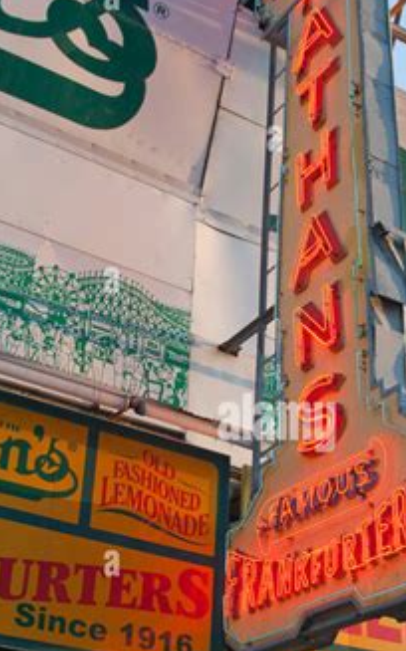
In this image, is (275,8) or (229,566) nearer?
(229,566)

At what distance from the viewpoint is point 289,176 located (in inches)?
359

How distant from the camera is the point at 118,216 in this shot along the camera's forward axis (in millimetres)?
9437

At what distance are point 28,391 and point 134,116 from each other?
3110 millimetres

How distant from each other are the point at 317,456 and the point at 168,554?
1.41 metres

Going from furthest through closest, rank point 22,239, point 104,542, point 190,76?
1. point 190,76
2. point 22,239
3. point 104,542

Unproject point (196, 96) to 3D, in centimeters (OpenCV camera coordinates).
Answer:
(-5, -215, 1035)

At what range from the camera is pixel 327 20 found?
9.64 metres

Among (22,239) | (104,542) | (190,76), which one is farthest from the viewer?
(190,76)

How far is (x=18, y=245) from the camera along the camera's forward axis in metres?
8.75

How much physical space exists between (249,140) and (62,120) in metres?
1.98

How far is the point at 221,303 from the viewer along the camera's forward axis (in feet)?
31.6

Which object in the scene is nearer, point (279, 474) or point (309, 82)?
point (279, 474)

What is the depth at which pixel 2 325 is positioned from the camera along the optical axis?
8.33 m

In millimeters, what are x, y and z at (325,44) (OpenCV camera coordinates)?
(1088, -2440, 9515)

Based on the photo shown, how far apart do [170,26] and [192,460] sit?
444cm

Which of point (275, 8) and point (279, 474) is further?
point (275, 8)

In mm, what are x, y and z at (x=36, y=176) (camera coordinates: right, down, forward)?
(-1394, -1236, 9170)

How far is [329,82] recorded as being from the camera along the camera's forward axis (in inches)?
365

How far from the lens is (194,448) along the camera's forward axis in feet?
27.3

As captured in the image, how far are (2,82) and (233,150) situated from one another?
2.30m

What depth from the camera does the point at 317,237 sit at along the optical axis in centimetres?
837

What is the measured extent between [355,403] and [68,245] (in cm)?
311
